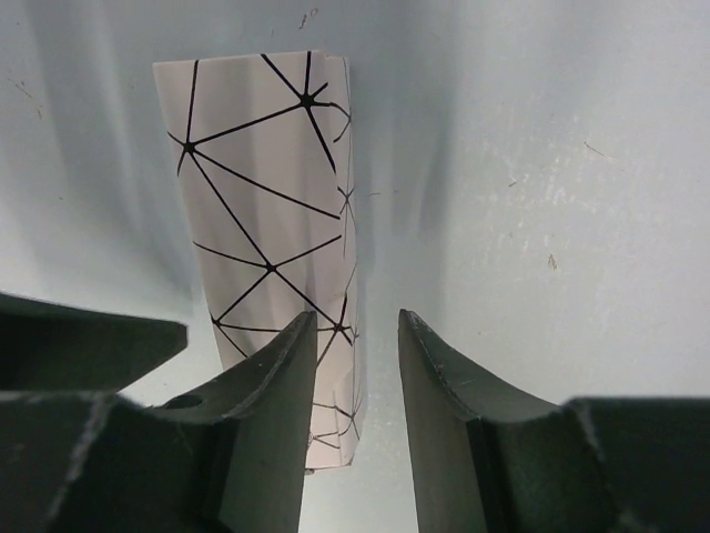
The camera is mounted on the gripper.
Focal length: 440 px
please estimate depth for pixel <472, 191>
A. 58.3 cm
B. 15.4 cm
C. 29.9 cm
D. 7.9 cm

B. 15.4 cm

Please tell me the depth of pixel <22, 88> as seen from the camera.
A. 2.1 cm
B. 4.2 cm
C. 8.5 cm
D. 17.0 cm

D. 17.0 cm

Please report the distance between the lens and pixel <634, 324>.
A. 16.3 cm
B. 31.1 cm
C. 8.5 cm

A. 16.3 cm

